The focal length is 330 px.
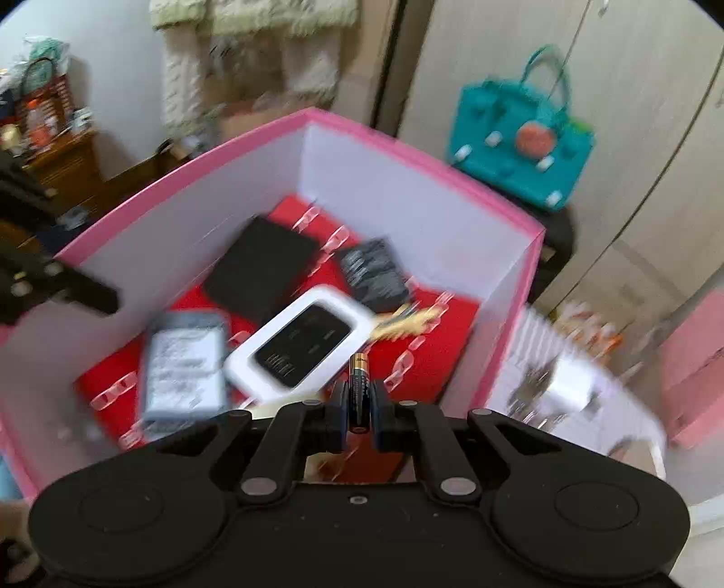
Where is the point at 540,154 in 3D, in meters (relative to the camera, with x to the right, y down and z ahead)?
(0.383, -0.332, 0.572)

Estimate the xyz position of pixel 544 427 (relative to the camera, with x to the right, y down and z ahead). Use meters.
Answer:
(0.158, 0.096, 0.243)

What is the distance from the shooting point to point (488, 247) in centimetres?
23.9

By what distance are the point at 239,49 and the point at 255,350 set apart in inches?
54.25

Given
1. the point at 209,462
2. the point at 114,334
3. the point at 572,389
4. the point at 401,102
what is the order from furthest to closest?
the point at 401,102 → the point at 572,389 → the point at 114,334 → the point at 209,462

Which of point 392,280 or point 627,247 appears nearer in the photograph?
point 392,280

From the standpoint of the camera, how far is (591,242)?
796 mm

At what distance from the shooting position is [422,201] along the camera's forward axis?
0.808 feet

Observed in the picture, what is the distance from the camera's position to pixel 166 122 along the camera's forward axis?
2.346 ft

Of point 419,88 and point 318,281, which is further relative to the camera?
point 419,88

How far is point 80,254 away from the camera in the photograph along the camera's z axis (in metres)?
0.142

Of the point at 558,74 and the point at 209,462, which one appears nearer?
the point at 209,462

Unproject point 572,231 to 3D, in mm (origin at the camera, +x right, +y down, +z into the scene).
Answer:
(516, -197, 673)

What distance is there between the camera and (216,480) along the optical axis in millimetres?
60

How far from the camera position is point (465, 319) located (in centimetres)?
25.7

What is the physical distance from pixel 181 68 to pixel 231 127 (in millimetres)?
266

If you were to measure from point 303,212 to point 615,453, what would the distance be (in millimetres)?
368

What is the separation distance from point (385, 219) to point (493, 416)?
22.2cm

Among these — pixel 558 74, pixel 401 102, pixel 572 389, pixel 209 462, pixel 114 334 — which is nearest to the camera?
pixel 209 462

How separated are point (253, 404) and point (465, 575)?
0.599 ft

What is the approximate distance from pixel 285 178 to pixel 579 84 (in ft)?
2.541

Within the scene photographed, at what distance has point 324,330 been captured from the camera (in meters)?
0.234

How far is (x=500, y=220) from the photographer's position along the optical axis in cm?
21.9
